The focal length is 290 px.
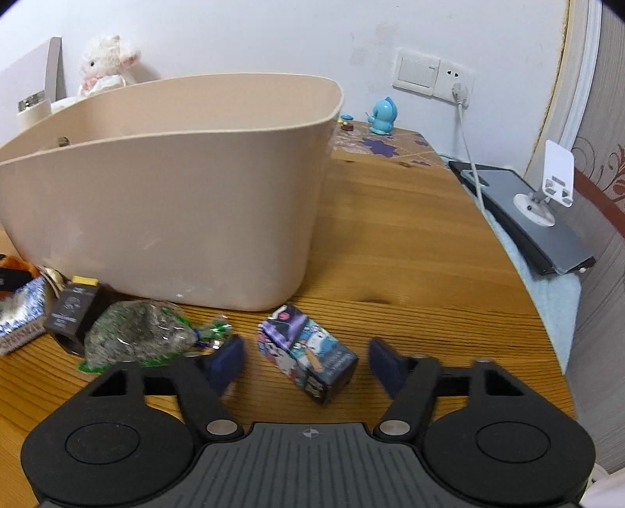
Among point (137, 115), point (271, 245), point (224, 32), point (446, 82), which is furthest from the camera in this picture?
point (446, 82)

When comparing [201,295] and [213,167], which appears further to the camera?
[201,295]

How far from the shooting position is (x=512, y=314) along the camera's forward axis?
0.663ft

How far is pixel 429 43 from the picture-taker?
0.44 m

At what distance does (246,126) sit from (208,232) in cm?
19.8

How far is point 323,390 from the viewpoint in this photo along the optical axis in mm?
134

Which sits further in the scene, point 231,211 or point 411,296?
point 411,296

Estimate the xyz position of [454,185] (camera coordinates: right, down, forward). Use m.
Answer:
(0.203, -0.100, 0.377)

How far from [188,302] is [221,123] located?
202mm

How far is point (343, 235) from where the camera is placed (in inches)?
10.15

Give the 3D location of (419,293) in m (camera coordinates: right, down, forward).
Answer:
(0.082, 0.029, 0.212)

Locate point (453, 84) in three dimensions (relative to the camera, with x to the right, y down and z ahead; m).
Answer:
(0.293, -0.360, 0.486)

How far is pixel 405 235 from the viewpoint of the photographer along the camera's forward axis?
0.27m

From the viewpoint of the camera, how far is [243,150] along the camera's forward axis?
0.331 ft

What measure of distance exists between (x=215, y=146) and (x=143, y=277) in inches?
4.08

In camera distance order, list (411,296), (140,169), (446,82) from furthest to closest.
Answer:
(446,82) → (411,296) → (140,169)

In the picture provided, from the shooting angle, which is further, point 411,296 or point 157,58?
point 157,58

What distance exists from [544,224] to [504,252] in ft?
0.88

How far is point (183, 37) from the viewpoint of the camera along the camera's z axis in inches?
17.21

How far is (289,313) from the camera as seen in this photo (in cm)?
15.9

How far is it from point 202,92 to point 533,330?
0.39m

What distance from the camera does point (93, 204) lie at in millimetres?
116

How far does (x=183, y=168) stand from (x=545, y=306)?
0.53 metres
